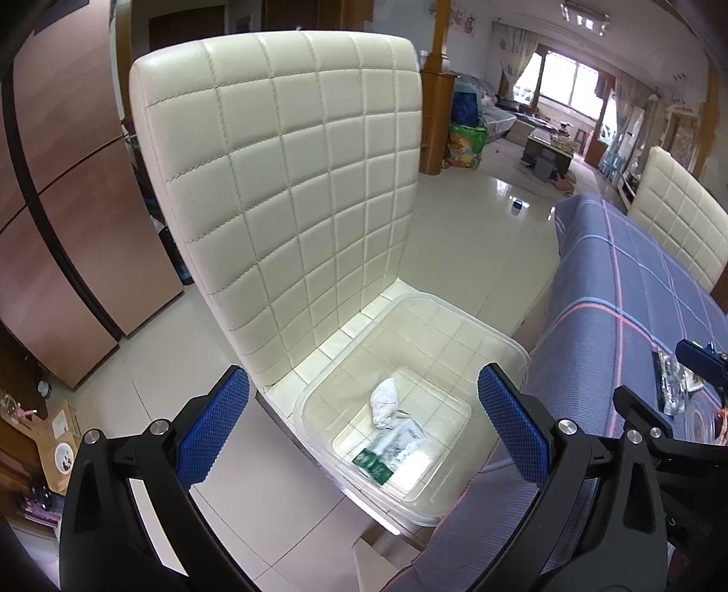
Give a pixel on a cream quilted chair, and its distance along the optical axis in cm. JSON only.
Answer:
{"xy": [282, 182], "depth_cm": 27.3}

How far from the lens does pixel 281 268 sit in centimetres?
33.0

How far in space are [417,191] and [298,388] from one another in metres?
1.770

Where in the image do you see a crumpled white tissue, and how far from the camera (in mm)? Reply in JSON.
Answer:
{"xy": [384, 401], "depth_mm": 418}

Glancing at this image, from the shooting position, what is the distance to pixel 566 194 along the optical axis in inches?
90.13

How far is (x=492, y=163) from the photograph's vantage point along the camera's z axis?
8.330 feet

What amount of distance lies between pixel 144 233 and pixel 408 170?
1049 millimetres

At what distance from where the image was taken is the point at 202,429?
68 mm

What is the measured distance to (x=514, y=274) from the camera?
4.531 feet

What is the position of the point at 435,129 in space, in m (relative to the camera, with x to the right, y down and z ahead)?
(0.552, -1.249, 1.847)

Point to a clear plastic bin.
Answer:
(412,360)

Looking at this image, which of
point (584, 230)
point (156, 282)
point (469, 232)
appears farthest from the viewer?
point (469, 232)

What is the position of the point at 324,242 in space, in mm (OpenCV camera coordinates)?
(-52, -68, 376)

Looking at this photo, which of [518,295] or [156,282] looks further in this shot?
[518,295]

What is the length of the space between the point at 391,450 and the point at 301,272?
10.93 inches

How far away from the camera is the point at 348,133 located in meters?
0.307

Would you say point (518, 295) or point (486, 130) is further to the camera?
point (486, 130)

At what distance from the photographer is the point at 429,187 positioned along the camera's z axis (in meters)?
1.957

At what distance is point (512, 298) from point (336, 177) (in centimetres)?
121.9

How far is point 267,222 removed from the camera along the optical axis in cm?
27.9
